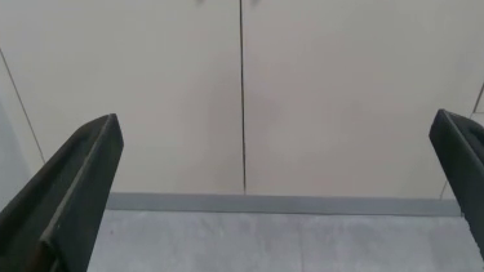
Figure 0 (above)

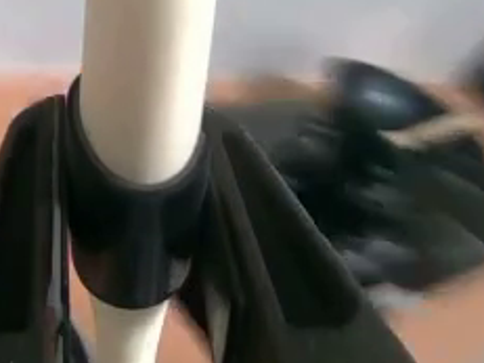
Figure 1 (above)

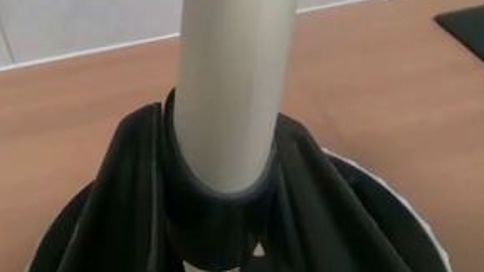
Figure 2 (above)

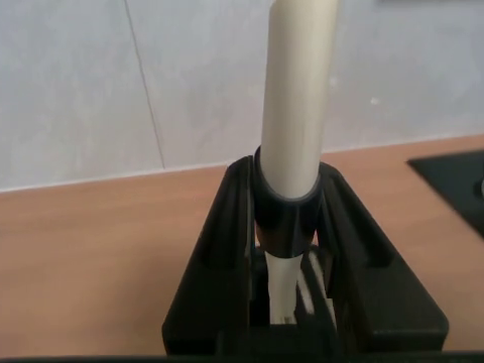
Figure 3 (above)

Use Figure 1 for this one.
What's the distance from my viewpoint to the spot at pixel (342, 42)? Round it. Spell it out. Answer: One hundred thirty-four centimetres.
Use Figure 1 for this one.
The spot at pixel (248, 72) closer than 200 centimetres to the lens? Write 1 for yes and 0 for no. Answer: 1
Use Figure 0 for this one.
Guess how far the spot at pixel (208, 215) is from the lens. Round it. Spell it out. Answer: One hundred centimetres.
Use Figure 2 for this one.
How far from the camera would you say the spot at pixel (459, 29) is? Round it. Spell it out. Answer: Sixty-six centimetres.
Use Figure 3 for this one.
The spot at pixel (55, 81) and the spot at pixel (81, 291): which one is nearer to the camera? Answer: The spot at pixel (81, 291).
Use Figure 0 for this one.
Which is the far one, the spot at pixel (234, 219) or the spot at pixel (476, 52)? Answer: The spot at pixel (234, 219).
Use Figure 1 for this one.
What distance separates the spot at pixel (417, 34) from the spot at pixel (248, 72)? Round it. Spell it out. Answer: Forty-seven centimetres.
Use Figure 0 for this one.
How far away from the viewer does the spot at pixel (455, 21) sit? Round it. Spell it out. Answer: Sixty-two centimetres.
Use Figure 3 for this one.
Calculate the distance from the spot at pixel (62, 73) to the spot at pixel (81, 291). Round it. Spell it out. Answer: Thirty-six centimetres.
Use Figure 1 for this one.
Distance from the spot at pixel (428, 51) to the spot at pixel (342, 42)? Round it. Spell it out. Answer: Thirty-five centimetres.
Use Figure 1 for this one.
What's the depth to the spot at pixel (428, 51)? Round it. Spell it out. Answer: One hundred sixty-one centimetres.
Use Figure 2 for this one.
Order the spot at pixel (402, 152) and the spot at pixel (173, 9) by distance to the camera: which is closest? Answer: The spot at pixel (402, 152).
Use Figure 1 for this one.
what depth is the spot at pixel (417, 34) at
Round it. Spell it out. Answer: One hundred fifty-one centimetres.
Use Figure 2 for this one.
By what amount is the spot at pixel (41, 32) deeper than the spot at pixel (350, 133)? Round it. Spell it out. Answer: Ten centimetres.
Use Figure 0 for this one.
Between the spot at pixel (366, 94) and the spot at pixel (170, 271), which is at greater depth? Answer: The spot at pixel (170, 271).
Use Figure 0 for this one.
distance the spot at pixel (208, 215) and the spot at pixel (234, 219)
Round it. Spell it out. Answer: Six centimetres.
